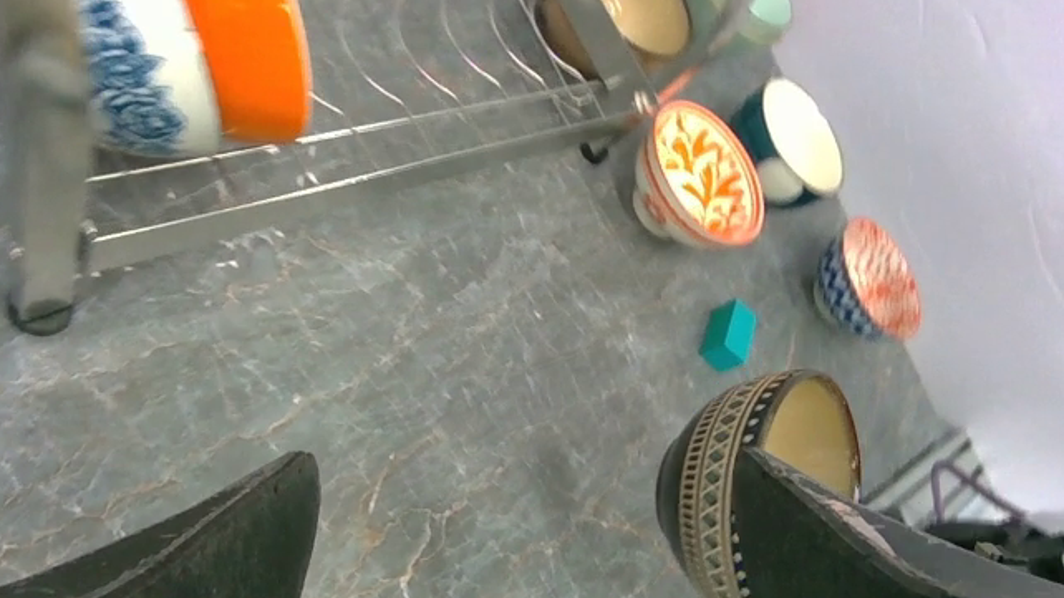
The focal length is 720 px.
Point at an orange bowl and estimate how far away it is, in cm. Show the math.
Position in the image: (244, 7)
Edge pixels: (207, 65), (304, 36)
Span in the image = √((304 - 207)² + (65 - 36)²) = 101 px
Physical span ≈ 3.6 cm
Depth = focal length · physical span / span in the image = 720 · 3.6 / 101 = 25.7 cm
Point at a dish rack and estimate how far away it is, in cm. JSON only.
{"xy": [449, 96], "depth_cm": 47.2}
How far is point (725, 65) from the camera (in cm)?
70.4
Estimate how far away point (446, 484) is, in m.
0.385
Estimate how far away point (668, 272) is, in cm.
55.2
